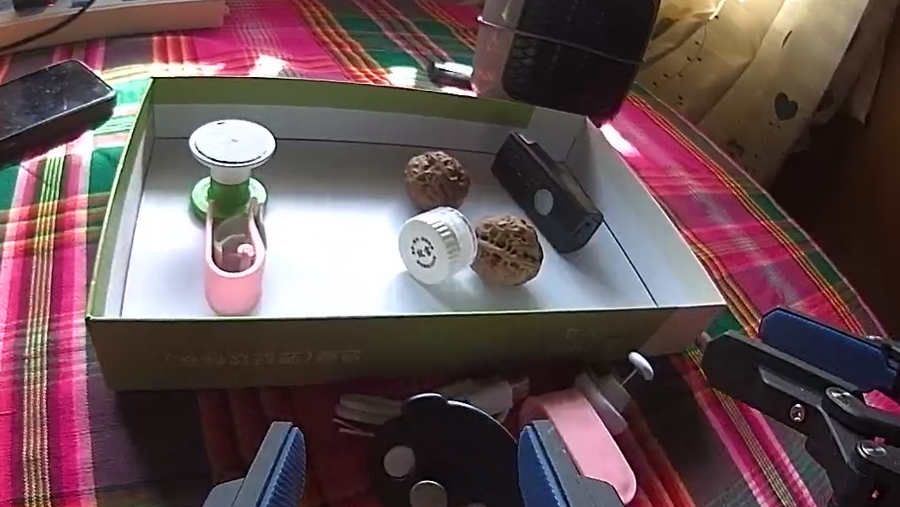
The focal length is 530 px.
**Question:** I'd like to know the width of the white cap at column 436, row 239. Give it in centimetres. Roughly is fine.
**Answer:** Around 3 centimetres, I'd say.

